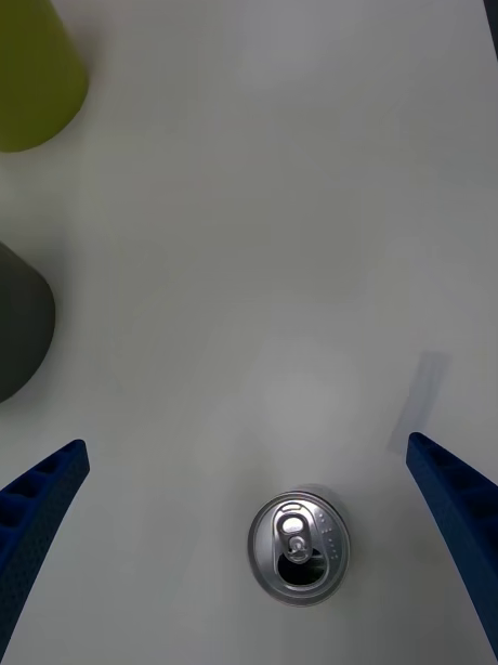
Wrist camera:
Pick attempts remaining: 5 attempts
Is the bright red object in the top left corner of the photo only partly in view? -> The object in the top left corner is only partly in view, but it is yellow-green rather than bright red.
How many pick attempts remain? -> There are 5 pick attempts remaining.
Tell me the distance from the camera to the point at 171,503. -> Roughly 13.0 in
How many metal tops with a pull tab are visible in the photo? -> One
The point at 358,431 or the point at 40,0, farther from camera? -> The point at 40,0
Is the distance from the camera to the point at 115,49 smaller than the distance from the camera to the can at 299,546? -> No
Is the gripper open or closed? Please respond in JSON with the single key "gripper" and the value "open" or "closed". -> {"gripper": "open"}
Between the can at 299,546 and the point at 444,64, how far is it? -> Roughly 17.0 in
